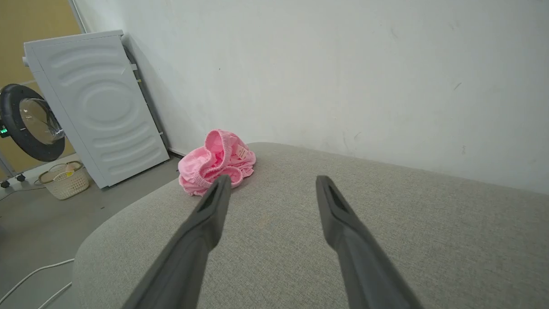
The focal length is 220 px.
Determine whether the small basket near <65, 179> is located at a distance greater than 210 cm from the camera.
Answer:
No.
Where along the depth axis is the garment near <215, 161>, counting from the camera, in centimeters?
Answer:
About 41.3 cm.
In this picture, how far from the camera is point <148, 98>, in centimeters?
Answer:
About 162.1 cm.
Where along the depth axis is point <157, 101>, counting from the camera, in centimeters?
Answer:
About 153.0 cm.
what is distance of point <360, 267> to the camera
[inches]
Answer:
About 2.6 in.
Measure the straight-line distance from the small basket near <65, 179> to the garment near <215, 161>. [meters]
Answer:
About 1.670 m.
